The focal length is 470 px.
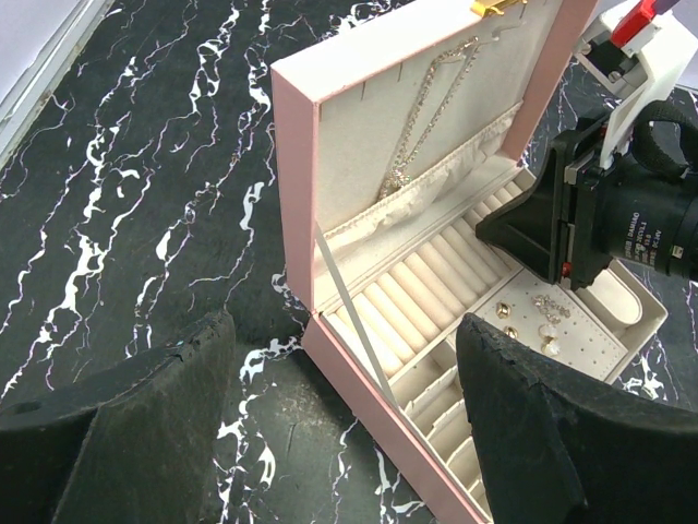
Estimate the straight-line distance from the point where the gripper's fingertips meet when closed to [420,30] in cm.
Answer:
13.0

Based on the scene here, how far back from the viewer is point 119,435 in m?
0.075

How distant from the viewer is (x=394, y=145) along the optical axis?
10.92 inches

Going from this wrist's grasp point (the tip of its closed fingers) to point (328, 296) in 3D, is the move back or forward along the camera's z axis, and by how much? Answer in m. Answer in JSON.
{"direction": "forward", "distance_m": 0.168}

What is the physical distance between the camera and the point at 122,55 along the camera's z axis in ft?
1.533

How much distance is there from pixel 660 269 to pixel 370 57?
0.201 meters

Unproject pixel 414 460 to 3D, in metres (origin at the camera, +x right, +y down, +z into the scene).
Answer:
(0.044, 0.131, 0.309)

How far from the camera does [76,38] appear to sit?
465 mm

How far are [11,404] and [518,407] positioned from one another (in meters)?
0.361

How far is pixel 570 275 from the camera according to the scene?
0.297 meters

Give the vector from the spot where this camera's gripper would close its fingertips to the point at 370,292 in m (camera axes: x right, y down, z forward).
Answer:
(0.017, 0.002, 0.191)

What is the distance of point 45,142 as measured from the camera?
16.20 inches

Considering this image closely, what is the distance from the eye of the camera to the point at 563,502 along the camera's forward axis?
0.075m

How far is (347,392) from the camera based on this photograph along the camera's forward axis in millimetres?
349

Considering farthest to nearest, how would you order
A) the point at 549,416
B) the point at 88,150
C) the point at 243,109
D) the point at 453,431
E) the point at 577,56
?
the point at 243,109
the point at 88,150
the point at 453,431
the point at 577,56
the point at 549,416

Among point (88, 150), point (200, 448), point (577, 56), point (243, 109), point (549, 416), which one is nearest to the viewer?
point (549, 416)

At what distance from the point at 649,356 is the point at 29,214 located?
56.5 centimetres

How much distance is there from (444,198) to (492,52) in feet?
0.383

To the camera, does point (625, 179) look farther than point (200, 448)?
Yes

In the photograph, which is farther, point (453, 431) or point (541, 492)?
point (453, 431)

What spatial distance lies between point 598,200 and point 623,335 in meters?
0.151

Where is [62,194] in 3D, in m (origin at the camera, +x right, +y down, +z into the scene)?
(-0.240, -0.056, 0.395)

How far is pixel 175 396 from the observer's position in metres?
0.099

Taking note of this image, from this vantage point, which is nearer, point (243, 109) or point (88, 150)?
point (88, 150)

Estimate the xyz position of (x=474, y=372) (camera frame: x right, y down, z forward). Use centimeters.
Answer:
(3.4, 3.0, 12.7)

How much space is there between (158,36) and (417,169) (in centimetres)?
34.0

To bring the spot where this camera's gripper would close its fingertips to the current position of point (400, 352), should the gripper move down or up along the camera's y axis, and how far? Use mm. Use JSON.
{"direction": "down", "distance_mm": 43}
